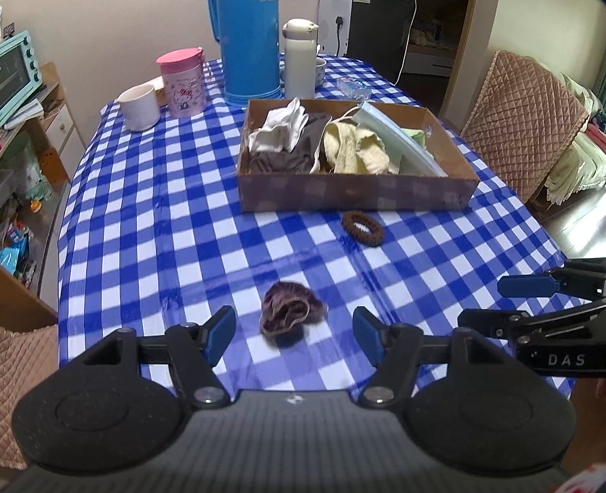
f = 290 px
### From where this photo was taken, how far away is point (272, 107)? In millimeters, please. Just the number.
467

### Can you tell me which is farther away, point (533, 164) or point (388, 124)?
point (533, 164)

### Please compare point (212, 105) and point (60, 183) and say which is nearer to the camera.
point (212, 105)

### How far is point (388, 124) located from point (438, 37)? In millimeters, please. Just the number.
3733

